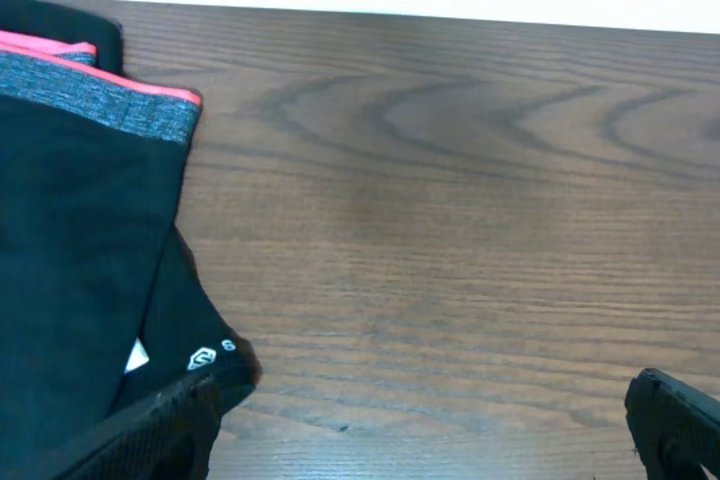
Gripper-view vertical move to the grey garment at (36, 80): up
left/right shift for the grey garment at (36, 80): left: 28.6 centimetres
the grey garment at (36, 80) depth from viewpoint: 31.5 centimetres
